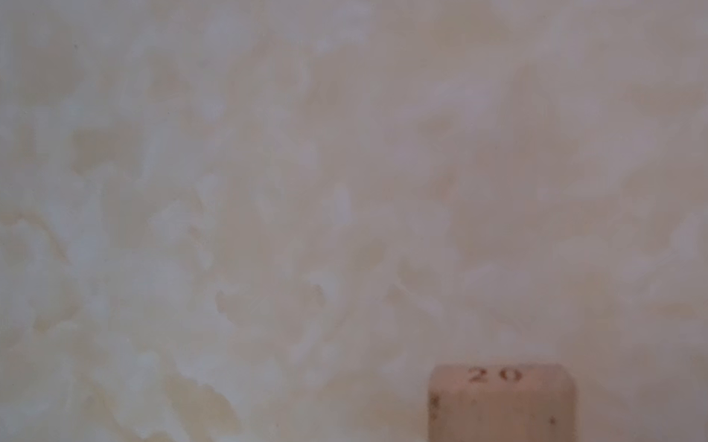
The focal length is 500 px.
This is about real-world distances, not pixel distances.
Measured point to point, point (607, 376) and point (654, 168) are 5.4 cm apart.
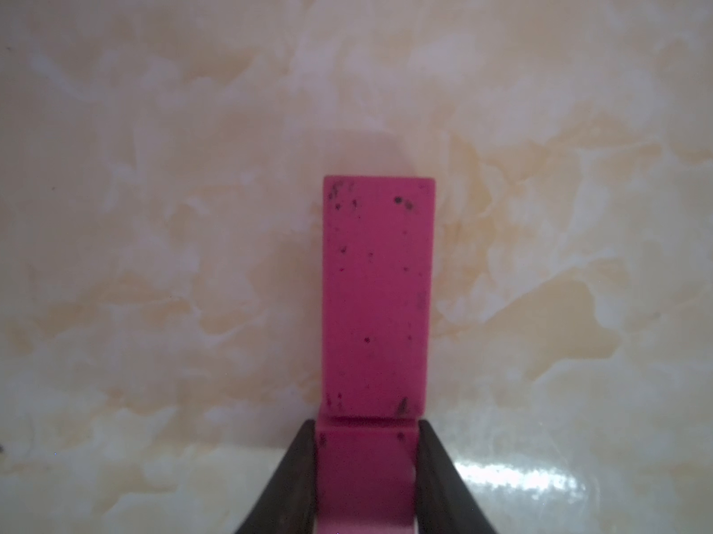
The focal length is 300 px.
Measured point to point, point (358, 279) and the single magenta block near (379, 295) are 0.6 cm apart.
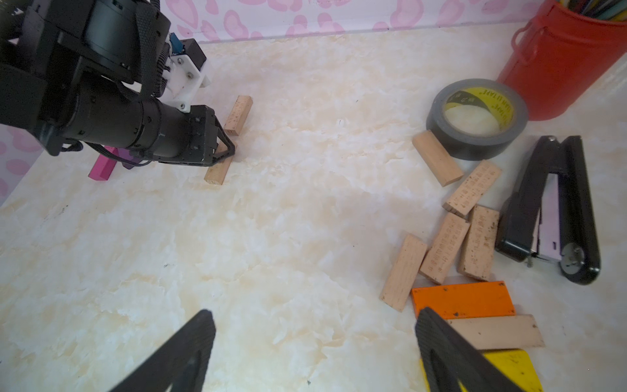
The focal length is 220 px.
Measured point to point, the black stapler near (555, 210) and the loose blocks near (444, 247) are 11.5 cm apart.
